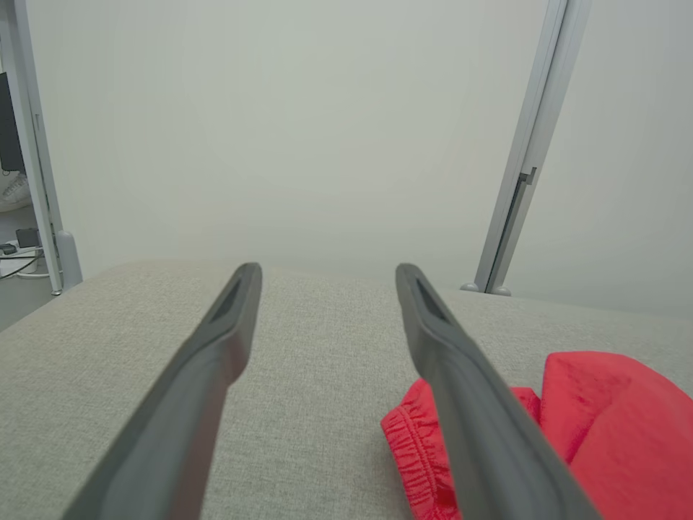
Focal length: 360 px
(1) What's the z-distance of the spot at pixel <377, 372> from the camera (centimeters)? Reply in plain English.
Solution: Close to 32.1 centimetres.
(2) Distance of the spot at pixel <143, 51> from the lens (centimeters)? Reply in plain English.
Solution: 67.6 centimetres from the camera.
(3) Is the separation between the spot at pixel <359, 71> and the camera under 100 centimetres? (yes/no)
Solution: yes
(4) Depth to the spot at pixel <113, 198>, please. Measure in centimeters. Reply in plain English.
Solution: The camera is 81.8 centimetres from the spot at pixel <113, 198>.
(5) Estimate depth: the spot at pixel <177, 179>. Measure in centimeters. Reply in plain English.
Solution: Its depth is about 77.9 centimetres.
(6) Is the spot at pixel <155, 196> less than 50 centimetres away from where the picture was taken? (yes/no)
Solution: no
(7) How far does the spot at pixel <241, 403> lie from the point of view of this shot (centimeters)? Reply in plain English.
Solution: Approximately 27.8 centimetres.
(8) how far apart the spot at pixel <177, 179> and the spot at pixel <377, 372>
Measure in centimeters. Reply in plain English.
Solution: 67.4 centimetres
